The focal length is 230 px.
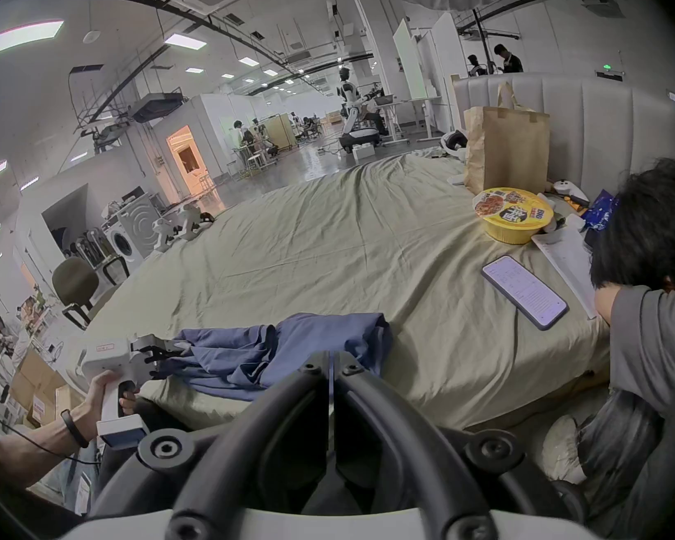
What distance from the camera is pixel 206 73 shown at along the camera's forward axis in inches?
184.85

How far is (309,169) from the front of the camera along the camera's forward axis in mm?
3802

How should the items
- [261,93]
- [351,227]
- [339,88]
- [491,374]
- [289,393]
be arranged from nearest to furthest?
1. [289,393]
2. [491,374]
3. [351,227]
4. [339,88]
5. [261,93]

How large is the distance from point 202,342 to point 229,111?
8168mm

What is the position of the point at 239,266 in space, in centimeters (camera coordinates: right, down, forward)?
(-28.1, -0.9, 63.6)

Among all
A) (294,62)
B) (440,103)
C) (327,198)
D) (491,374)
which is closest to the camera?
(491,374)

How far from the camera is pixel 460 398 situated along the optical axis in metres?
0.247

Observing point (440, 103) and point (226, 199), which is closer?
point (440, 103)

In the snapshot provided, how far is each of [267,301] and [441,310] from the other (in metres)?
0.339

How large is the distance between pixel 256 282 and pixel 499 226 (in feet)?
1.792

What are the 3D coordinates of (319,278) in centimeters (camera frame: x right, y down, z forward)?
(-3.7, 1.9, 48.8)

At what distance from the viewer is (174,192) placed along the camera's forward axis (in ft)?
20.415

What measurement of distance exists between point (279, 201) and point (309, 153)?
4.763m

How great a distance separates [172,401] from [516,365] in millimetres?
552

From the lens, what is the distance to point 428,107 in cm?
345.9

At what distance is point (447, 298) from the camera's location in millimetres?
354

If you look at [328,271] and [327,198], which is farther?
[327,198]

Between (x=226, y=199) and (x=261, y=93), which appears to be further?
(x=261, y=93)

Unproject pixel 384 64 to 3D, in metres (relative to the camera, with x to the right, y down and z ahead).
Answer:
(1.157, -4.773, 3.981)

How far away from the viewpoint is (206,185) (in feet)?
20.370

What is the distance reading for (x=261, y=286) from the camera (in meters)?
0.527

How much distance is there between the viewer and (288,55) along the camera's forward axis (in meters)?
4.930

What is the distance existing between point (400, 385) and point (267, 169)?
19.363ft
